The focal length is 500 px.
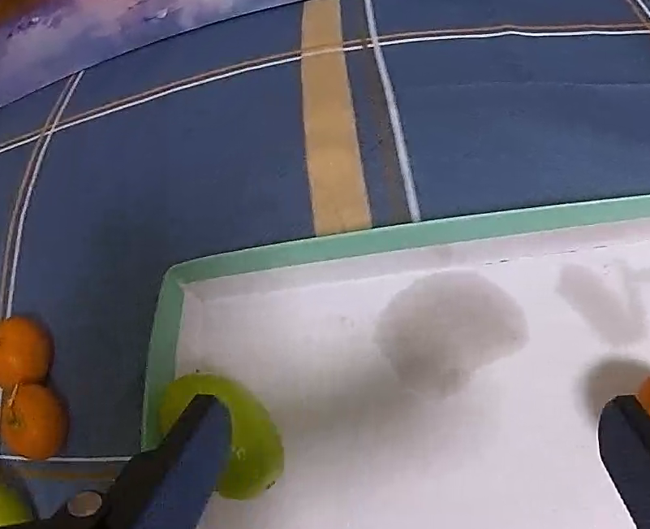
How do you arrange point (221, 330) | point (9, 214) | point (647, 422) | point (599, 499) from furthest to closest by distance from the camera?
point (9, 214)
point (221, 330)
point (599, 499)
point (647, 422)

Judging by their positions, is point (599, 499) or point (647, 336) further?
point (647, 336)

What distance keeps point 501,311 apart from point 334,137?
0.391 ft

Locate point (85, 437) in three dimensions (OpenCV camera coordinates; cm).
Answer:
(-11.5, 7.9, 20.4)

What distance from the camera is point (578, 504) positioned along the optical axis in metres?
0.147

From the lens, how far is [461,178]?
219 millimetres

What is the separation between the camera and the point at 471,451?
167 millimetres

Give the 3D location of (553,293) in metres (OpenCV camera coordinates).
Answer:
(0.093, 0.012, 0.187)

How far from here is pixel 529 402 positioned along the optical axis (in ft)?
0.557

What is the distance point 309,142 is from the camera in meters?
0.247

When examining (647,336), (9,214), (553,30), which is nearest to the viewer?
(647,336)

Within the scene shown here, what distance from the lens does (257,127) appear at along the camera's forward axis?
262 millimetres

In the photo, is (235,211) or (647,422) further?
(235,211)

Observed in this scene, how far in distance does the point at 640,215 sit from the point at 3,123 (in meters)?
0.452

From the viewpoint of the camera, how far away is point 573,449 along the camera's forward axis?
0.157 m

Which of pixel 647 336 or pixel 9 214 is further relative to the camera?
pixel 9 214

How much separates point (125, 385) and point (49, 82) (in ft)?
0.936

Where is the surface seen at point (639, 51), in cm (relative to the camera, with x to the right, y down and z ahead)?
(19.1, -13.6, 24.5)

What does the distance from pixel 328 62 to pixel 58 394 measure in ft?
0.765

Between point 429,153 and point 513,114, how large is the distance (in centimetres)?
5.1

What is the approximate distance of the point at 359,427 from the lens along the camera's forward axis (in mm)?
180

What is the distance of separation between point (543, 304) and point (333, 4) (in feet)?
0.821

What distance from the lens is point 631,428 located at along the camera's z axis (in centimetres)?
8.3
